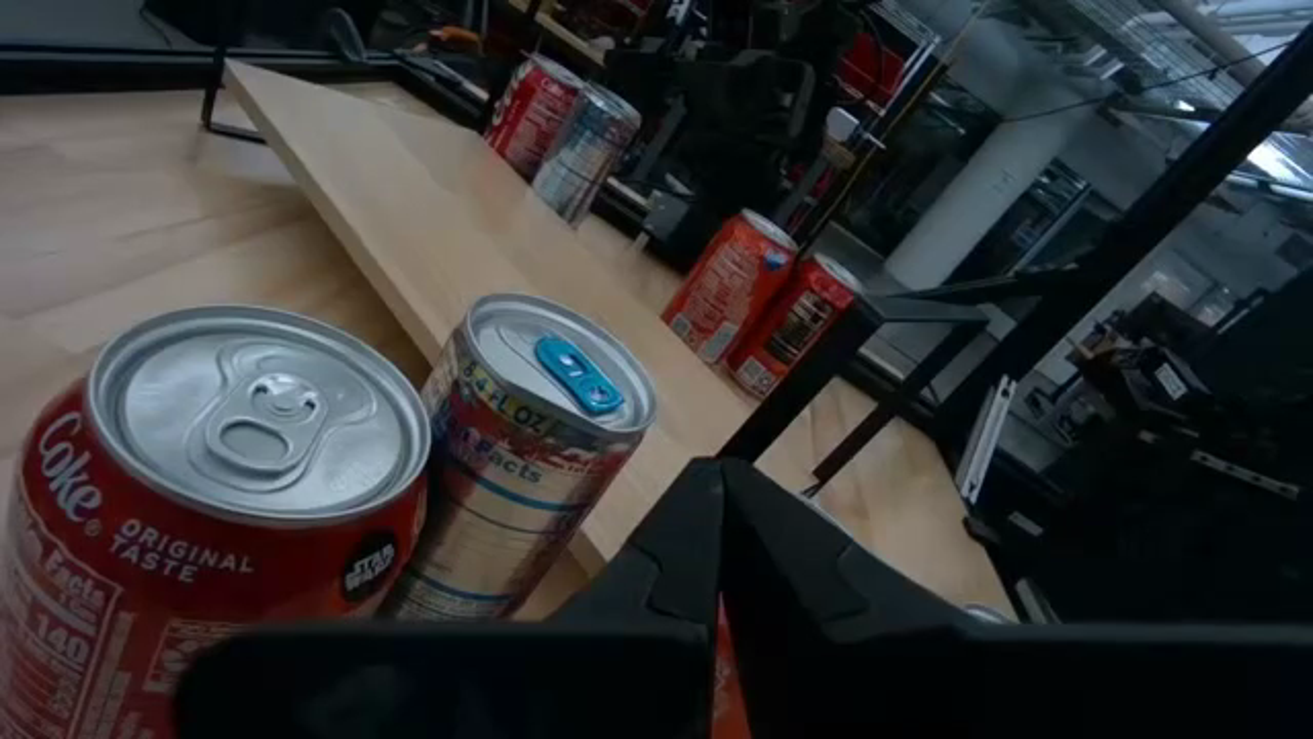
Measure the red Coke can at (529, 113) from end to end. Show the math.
Physical size ≈ 8.8 cm
Endpoints: (505, 159), (557, 63)
Size in the image = √((557 − 505)² + (159 − 63)²) = 109 px
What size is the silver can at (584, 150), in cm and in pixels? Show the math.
Physical size ≈ 10.0 cm
Endpoints: (551, 206), (617, 97)
Size in the image = √((617 − 551)² + (206 − 97)²) = 127 px
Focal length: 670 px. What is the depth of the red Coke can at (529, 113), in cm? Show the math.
Distance from the camera = focal length × physical size / size in the image = 670 × 8.8 / 109 = 54.1 cm
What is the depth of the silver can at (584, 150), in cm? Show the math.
Distance from the camera = focal length × physical size / size in the image = 670 × 10.0 / 127 = 52.8 cm
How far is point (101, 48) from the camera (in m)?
0.382
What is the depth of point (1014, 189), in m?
4.582
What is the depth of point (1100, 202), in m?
4.436
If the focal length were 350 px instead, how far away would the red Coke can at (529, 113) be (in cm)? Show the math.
Distance from the camera = focal length × physical size / size in the image = 350 × 8.8 / 109 = 28.3 cm
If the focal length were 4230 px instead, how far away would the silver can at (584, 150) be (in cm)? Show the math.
Distance from the camera = focal length × physical size / size in the image = 4230 × 10.0 / 127 = 333.1 cm
